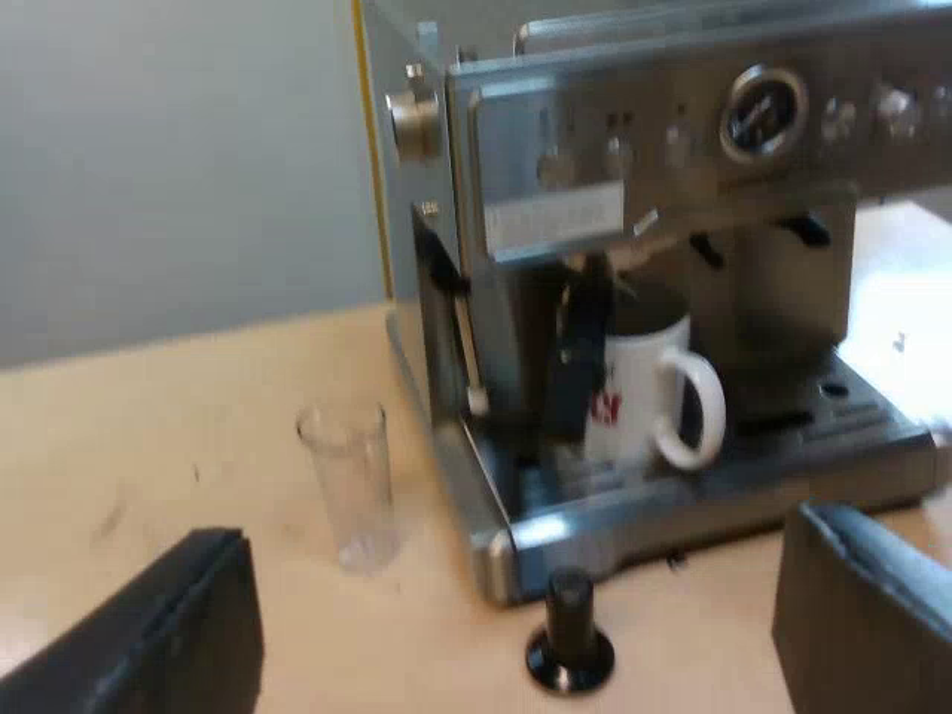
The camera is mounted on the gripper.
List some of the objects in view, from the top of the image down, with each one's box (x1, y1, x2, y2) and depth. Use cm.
1. silver espresso machine: [363, 0, 952, 604], 43.2 cm
2. white mug: [583, 284, 726, 470], 53.8 cm
3. clear glass: [298, 405, 399, 574], 49.9 cm
4. black coffee tamper: [527, 568, 614, 695], 48.3 cm

